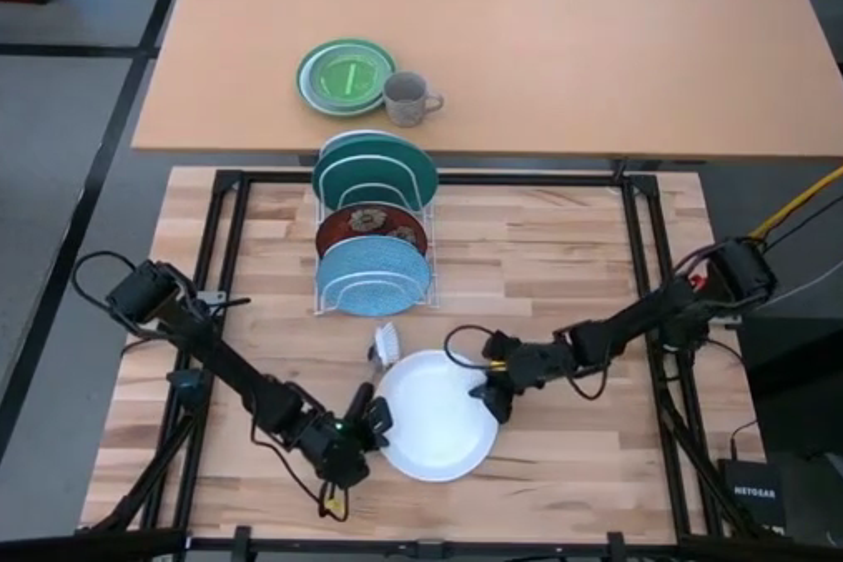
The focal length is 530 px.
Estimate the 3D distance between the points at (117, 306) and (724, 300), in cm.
80.5
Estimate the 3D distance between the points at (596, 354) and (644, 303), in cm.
12.1
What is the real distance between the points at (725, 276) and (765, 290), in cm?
4.7
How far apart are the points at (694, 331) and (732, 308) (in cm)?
22.0
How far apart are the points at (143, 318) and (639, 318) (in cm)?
66.8
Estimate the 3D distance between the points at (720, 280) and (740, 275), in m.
0.036
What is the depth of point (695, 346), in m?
0.918
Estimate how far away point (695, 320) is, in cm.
84.6
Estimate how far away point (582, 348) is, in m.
0.837
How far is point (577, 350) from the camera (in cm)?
84.5
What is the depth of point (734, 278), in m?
0.682
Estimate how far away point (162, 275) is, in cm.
69.2
